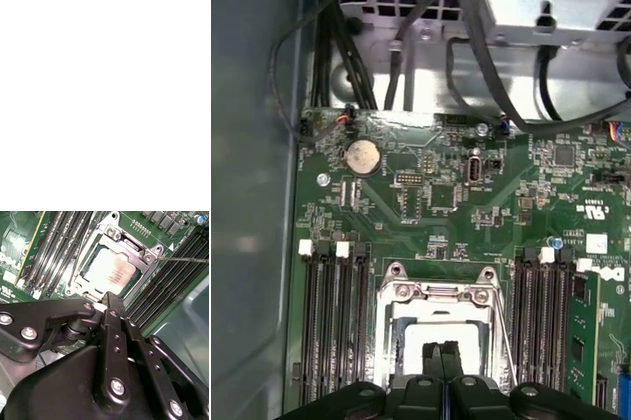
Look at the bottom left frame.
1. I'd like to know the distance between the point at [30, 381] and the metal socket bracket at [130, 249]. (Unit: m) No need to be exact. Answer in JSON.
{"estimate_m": 0.16}
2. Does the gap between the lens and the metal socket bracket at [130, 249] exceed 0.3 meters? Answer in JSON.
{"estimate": false}
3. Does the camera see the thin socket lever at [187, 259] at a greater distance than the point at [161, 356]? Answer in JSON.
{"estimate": true}
